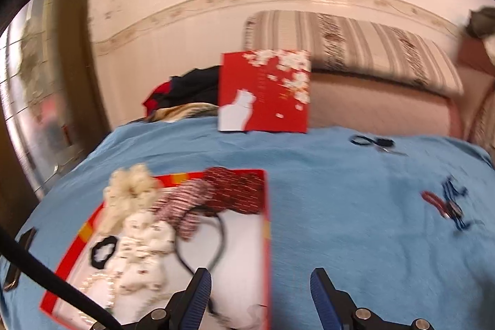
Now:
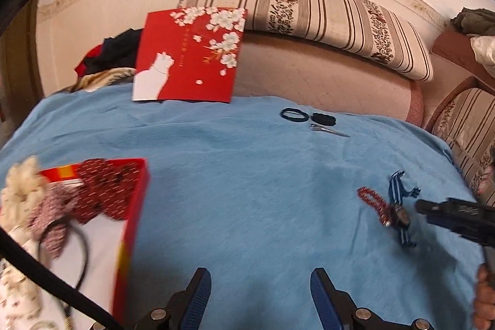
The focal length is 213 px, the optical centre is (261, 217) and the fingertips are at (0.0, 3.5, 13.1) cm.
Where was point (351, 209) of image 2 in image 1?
[418, 206]
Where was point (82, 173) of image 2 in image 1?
[210, 176]
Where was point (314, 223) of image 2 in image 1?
[396, 215]
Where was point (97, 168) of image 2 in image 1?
[221, 173]
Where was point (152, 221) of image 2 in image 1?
[277, 216]
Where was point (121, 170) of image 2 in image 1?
[245, 177]
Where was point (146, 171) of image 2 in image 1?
[267, 179]
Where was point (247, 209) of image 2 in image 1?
[349, 207]
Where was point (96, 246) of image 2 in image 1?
[231, 231]
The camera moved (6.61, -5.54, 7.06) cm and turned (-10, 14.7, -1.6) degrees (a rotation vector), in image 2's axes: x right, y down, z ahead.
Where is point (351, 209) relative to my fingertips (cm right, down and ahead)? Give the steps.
Same point in image 1: (418, 206)
Lens distortion: large, but it has little effect on this depth
With the camera's turn undone = (418, 206) rotated by (10, -14.7, 1.6) degrees = (349, 175)
Disparity in y = 175 - 209 = -34 px
Pixels from centre = 175 - 217 = -42 px
Depth = (focal length * move down - pixels from centre * move ahead) / disparity = (213 * (-5.54) - (-42) * 7.06) / (-34) = (-1180.02 - (-296.52)) / (-34) = -883.5 / (-34) = 26.0 cm
Right of the camera ≈ 11.6 cm
Down from the camera ≈ -1.1 cm
From the fingertips = (right, down, depth) - fingertips = (11.6, -1.1, 26.0) - (0.0, 3.5, 13.1) = (11.6, -4.6, 12.9) cm
Between the fingers? no
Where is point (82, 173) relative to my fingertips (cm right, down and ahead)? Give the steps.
Same point in image 1: (210, 176)
Lens distortion: too large to triangulate
Depth by eye ≈ 17.2 cm
Right of the camera ≈ -20.2 cm
Down from the camera ≈ -5.0 cm
From the fingertips = (right, down, depth) - fingertips = (-20.2, -5.0, 17.2) - (0.0, 3.5, 13.1) = (-20.2, -8.5, 4.1) cm
Between the fingers? no
